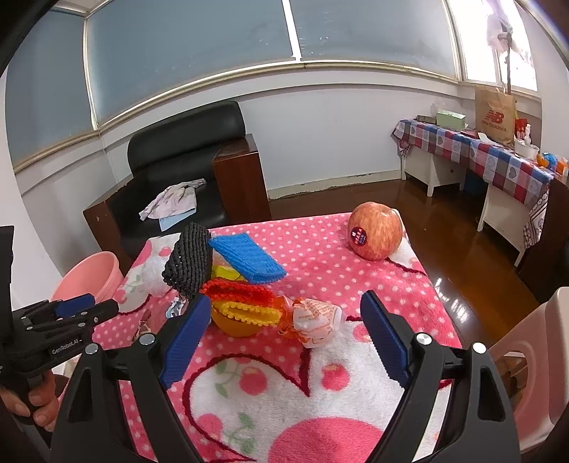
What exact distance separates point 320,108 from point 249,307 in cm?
153.0

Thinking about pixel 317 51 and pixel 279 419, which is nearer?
pixel 279 419

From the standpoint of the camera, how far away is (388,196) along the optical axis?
4.917 feet

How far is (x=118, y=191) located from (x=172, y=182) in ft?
1.225

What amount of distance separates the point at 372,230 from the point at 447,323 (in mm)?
152

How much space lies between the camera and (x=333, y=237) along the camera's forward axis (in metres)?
0.351

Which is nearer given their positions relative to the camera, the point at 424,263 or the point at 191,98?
the point at 424,263

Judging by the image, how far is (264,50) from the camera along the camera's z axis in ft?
3.468

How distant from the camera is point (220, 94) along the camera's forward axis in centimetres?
116.6

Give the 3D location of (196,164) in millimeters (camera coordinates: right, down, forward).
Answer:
(-525, -410, 1167)

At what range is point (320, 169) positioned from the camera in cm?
161.2

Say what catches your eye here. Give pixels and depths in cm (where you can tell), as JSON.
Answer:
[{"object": "yellow foam net", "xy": [245, 313]}, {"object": "blue net", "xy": [249, 258]}, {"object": "checked cloth", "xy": [498, 160]}, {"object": "white-and-orange wrapper", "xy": [317, 322], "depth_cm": 18.5}, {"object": "apple", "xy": [377, 235], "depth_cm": 26.4}]

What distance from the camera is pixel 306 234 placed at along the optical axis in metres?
0.367

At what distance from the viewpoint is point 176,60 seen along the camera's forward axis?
3.224 feet

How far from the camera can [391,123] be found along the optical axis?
1.448 metres

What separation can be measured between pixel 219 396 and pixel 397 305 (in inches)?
8.69

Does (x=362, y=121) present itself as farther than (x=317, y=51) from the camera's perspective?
Yes

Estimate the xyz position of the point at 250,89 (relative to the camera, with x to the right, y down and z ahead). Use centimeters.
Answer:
(-22.9, -93.5, 118.3)
